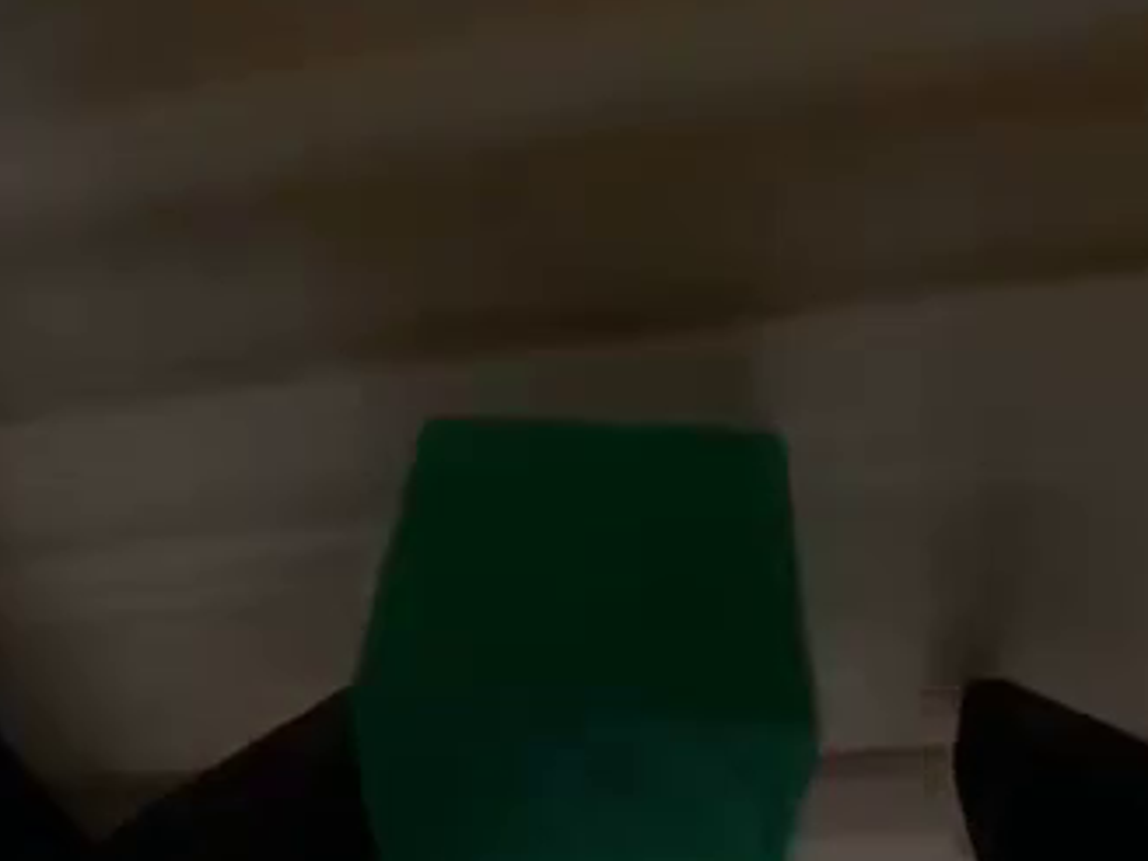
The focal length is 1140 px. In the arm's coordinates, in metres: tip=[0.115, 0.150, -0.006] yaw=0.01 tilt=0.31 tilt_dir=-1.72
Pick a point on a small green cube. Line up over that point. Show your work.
Small green cube: pixel (586, 680)
Where the gripper would land: (697, 740)
Offset right in the picture ≈ -0.010 m
Offset up in the picture ≈ 0.032 m
Picture right, in the arm's axes = (cos(yaw), sin(yaw)) = (cos(0.01), sin(0.01)) = (1.000, 0.010)
Picture up, in the arm's axes = (-sin(yaw), cos(yaw)) = (-0.010, 1.000)
Move = offset right · picture right + offset up · picture up = -0.010 · (1.000, 0.010) + 0.032 · (-0.010, 1.000) = (-0.010, 0.032) m
Target = tip + move = (0.115, 0.150) + (-0.010, 0.032) = (0.105, 0.182) m
Distance to move = √((-0.010)² + 0.032²) = 0.034 m
Lined up to begin with (within 0.02 m)? 0.034 ≥ 0.02, so no
